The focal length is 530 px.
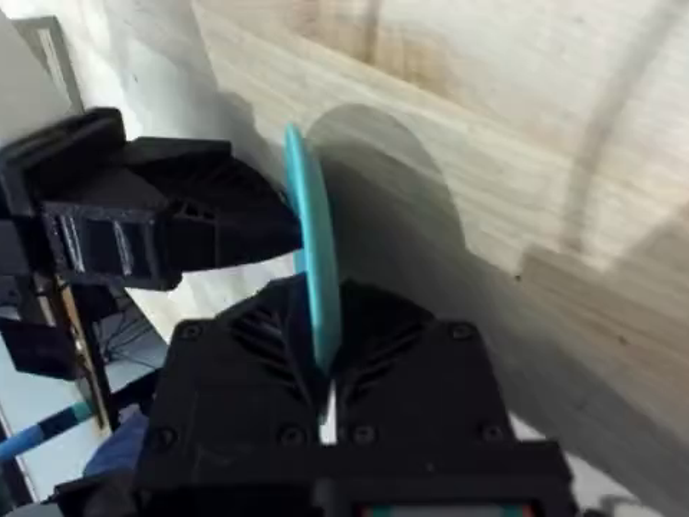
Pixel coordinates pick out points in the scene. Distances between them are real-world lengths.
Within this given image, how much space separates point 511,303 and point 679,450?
0.060 meters

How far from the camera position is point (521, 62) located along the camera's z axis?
143 millimetres

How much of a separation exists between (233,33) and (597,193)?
17.9 centimetres

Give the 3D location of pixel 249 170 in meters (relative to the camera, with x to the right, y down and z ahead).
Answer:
(-0.048, -0.044, 0.261)

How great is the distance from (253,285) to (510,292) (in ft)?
0.614

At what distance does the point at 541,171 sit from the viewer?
150 millimetres

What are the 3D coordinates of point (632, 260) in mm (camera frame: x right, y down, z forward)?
(75, 1, 140)

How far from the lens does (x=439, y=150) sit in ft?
0.574

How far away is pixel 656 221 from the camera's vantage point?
0.132 meters

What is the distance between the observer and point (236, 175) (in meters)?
0.256

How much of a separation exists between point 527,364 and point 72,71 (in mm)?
450

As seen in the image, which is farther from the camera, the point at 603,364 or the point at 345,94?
the point at 345,94

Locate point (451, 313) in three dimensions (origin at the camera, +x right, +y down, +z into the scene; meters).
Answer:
(0.040, 0.021, 0.199)

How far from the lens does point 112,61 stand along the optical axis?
368mm

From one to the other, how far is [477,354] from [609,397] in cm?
4.1

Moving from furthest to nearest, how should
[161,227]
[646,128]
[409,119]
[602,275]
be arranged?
[161,227], [409,119], [602,275], [646,128]

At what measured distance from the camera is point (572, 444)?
0.179 meters

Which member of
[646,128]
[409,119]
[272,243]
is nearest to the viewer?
[646,128]

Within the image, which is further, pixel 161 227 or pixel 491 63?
pixel 161 227

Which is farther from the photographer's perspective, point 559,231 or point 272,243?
point 272,243

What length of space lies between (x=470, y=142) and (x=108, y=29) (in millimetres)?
303

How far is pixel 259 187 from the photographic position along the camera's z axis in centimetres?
25.2

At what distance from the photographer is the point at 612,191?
0.451ft
